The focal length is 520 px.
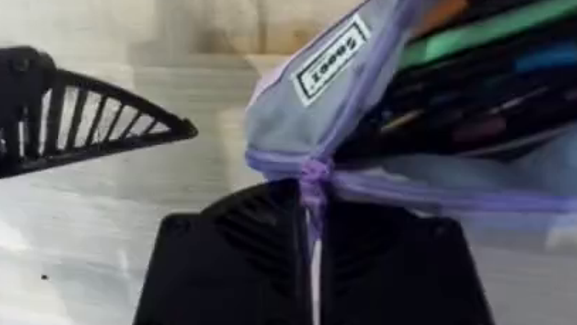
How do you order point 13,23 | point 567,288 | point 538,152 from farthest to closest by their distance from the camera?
point 13,23 > point 567,288 > point 538,152

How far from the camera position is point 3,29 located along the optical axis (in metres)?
0.334

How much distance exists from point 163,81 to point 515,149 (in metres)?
0.194

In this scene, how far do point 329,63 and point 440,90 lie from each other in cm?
4.9

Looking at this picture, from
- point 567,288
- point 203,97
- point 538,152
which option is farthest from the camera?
point 203,97

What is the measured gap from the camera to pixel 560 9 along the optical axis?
0.644ft

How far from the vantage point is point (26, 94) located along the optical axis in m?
0.166

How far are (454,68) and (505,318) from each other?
0.136m

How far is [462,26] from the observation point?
21.1 centimetres

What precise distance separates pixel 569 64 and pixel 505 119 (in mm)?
32

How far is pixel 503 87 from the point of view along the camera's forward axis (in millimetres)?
209

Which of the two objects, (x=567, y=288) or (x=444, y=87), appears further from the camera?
(x=567, y=288)

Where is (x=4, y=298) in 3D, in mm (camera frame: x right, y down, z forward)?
(-204, 98, 383)

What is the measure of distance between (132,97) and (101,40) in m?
0.141

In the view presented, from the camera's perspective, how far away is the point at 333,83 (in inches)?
8.49

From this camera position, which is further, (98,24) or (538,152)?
(98,24)

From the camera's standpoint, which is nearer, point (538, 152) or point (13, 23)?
point (538, 152)

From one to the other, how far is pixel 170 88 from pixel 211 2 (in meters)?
0.056

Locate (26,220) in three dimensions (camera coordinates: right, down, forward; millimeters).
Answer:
(-178, 39, 361)

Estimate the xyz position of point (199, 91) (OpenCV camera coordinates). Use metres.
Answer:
(-0.051, -0.040, 0.296)

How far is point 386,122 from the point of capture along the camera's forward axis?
0.757ft

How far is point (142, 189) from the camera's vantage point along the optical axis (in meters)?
0.323

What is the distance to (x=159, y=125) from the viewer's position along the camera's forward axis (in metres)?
0.203
